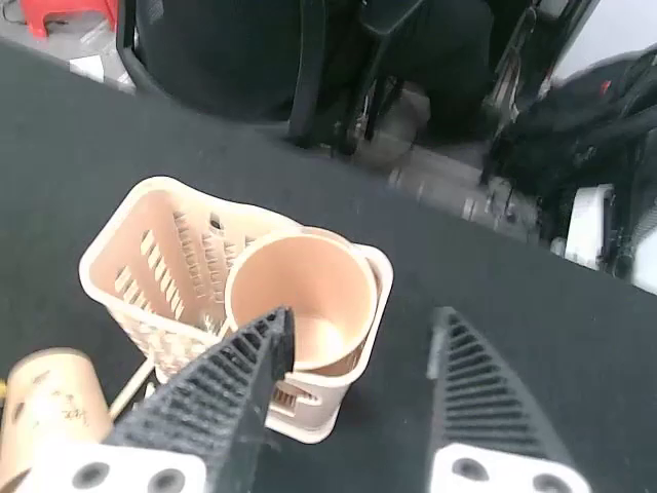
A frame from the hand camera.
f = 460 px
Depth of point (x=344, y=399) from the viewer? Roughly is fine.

about 36 cm

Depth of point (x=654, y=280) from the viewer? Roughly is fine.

about 72 cm

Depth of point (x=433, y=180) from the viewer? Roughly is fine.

about 124 cm

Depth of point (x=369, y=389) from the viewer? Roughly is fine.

about 36 cm

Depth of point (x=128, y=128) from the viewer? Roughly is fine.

about 48 cm

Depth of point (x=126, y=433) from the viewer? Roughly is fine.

about 8 cm

